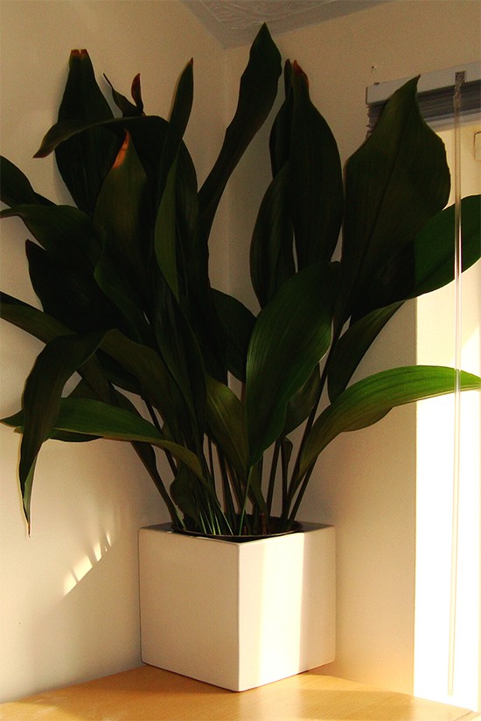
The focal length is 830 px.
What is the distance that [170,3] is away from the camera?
1481 millimetres

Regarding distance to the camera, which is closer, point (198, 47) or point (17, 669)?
point (17, 669)

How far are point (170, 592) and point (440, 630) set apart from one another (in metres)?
0.45

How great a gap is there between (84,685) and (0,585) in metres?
0.22

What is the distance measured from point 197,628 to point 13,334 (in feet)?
1.73

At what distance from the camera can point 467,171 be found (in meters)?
1.42

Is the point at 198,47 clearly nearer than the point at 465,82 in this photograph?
No

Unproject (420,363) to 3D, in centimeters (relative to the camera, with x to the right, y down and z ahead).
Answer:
(29, 1, 133)

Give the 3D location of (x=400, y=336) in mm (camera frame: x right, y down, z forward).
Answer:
(259, -38, 1342)

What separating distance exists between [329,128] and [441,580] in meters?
0.75

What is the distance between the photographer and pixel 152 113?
1452 mm

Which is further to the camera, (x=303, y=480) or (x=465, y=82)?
(x=303, y=480)

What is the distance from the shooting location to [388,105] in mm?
1144

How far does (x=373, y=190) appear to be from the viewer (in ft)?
3.93

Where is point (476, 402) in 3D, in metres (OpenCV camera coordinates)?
(0.41, 0.07, 1.44)

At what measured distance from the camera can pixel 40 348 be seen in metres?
1.28

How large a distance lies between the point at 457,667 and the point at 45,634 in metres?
0.69

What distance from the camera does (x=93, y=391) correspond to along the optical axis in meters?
1.24

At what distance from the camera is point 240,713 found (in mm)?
1141

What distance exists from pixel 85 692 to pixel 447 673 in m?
0.60

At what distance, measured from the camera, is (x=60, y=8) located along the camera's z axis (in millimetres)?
1312
